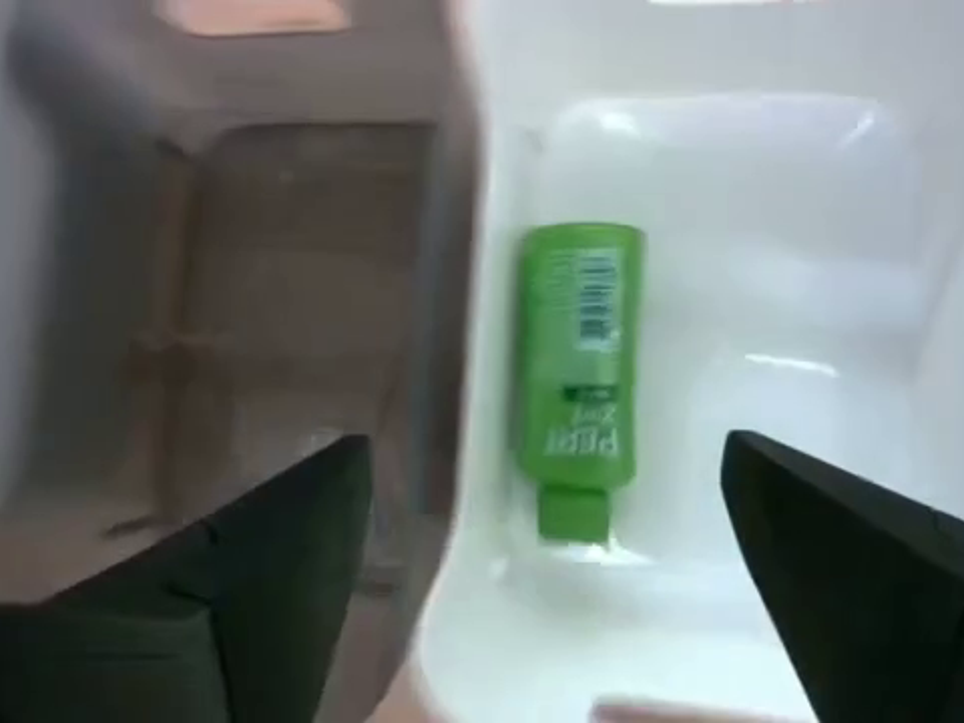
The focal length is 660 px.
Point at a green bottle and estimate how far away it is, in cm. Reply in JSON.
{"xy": [579, 376], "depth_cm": 20.1}
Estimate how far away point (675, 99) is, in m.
0.232
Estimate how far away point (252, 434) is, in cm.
25.2
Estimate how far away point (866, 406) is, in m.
0.210
